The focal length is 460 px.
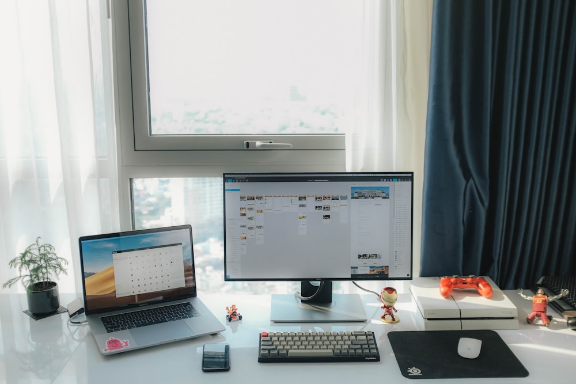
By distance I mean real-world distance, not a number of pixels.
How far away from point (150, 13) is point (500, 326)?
1563mm

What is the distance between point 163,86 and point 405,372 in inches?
49.3

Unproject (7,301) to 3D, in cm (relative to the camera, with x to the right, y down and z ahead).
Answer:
(-96, 38, 157)

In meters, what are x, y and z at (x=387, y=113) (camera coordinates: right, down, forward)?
(0.35, -0.27, 1.59)

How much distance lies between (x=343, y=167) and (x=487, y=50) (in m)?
0.62

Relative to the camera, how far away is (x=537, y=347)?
1.26 meters

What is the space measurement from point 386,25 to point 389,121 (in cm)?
32

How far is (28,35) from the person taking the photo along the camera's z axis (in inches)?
60.1

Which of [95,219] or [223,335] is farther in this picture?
[95,219]

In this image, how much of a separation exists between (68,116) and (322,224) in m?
0.95

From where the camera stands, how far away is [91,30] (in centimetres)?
155

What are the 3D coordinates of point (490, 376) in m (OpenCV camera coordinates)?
(0.50, 0.45, 1.13)

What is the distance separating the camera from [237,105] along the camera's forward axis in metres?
1.68

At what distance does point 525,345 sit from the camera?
127 cm

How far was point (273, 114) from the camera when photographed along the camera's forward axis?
66.6 inches

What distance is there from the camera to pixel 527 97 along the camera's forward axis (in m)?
1.53

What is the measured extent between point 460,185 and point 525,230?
0.97ft

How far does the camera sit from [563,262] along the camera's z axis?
1.64 meters

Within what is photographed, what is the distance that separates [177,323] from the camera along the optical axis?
1371 millimetres
